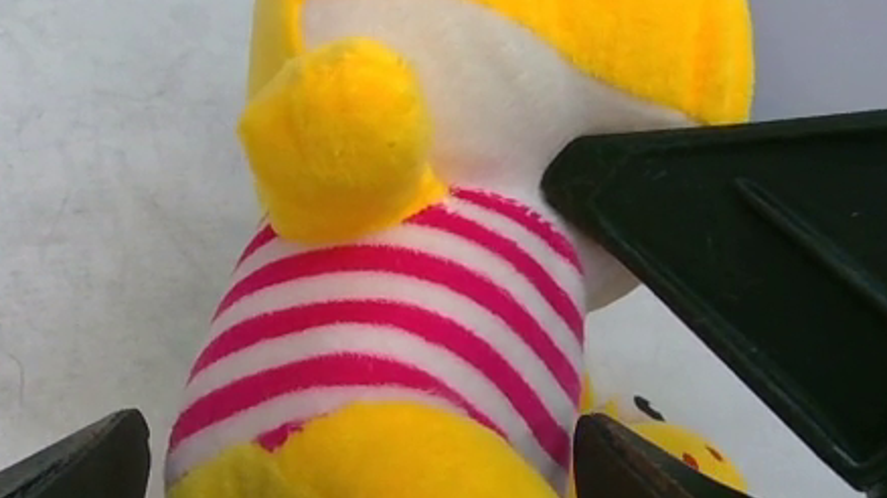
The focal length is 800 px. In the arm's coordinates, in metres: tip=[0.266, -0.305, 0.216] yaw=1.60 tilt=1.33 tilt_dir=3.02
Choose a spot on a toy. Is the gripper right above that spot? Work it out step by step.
Toy: at (472, 5)
Spot straight below the gripper: (363, 428)
Gap right in the picture ≈ -0.008 m (measured in the arm's xy plane; from this camera angle, the point appears right of the landing spot)
Gap up in the picture ≈ 0.059 m
Picture right, in the arm's axes = (cos(yaw), sin(yaw)) = (cos(1.60), sin(1.60)) = (-0.029, 1.000)
Picture up, in the arm's axes = (-sin(yaw), cos(yaw)) = (-1.000, -0.029)
Move = gap right × picture right + gap up × picture up = -0.008 × (-0.029, 1.000) + 0.059 × (-1.000, -0.029) = (-0.059, -0.010) m
New position = tip + move = (0.266, -0.305) + (-0.059, -0.010) = (0.207, -0.315) m
Length of the move = √((-0.059)² + (-0.010)²) = 0.060 m
Lined up (within 0.02 m)? 0.060 ≥ 0.02, so no
